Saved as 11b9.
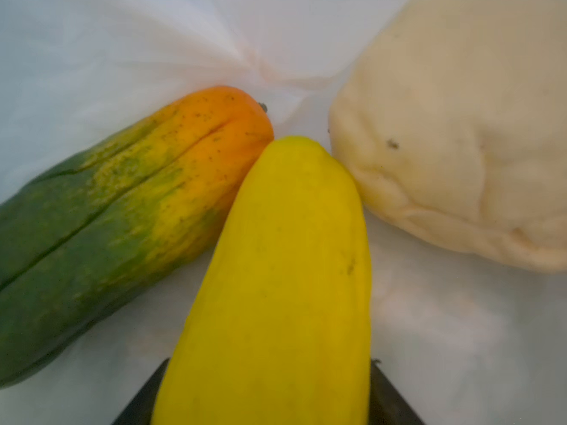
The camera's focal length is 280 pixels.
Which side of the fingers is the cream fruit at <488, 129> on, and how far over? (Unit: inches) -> 1.9 inches to the right
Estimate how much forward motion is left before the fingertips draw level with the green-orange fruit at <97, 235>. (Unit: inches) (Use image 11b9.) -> around 0.6 inches
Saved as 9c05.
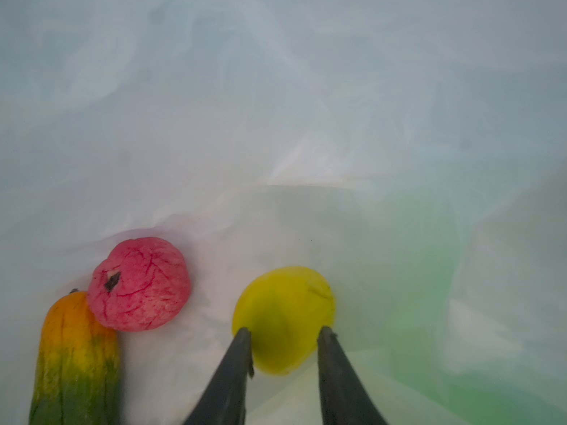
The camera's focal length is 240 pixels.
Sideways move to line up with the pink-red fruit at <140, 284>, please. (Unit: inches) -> 3.9 inches to the left
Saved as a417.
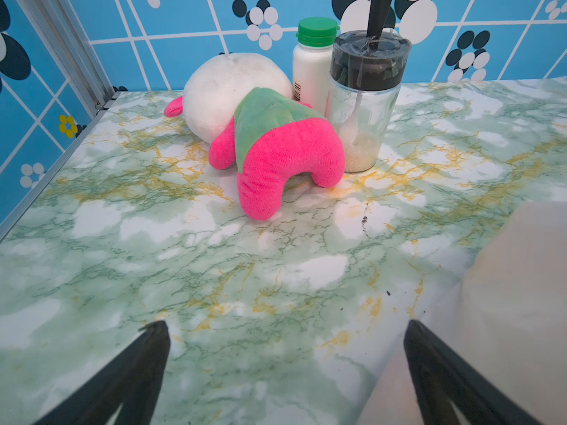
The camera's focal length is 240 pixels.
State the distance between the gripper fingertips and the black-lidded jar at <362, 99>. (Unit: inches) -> around 7.0 inches
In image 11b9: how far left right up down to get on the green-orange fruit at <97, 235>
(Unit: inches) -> 2.0 inches to the left / 1.6 inches up
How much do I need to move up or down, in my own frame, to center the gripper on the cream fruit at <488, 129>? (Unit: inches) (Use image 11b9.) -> 2.9 inches up
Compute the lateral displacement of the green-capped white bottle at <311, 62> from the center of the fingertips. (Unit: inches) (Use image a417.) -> 1.2 inches to the right
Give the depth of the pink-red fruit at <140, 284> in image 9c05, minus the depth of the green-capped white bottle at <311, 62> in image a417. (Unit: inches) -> -3.0 inches
